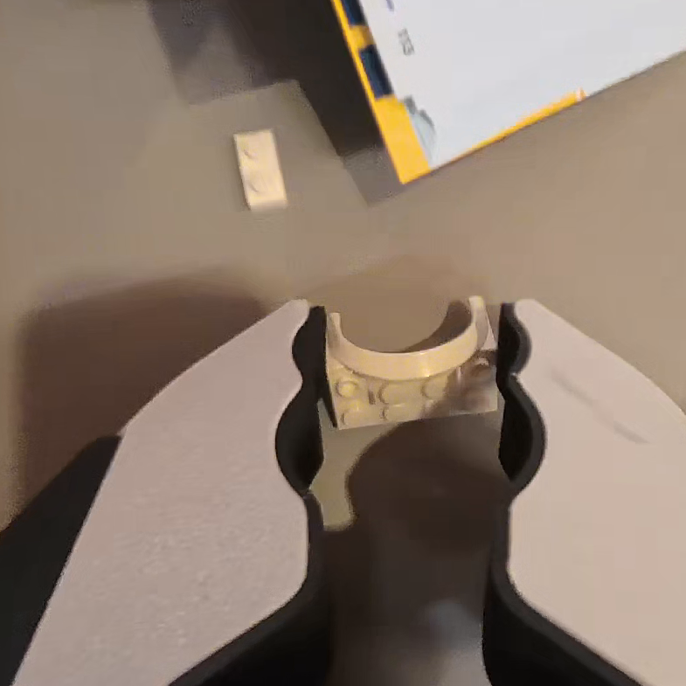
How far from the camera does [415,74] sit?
125 mm

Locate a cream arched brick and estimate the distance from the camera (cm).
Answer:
(411,379), 12.8 cm

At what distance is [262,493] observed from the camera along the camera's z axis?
86 millimetres

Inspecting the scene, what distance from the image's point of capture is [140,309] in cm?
15.0

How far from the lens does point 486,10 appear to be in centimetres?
13.0

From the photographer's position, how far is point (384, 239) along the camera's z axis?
0.154m
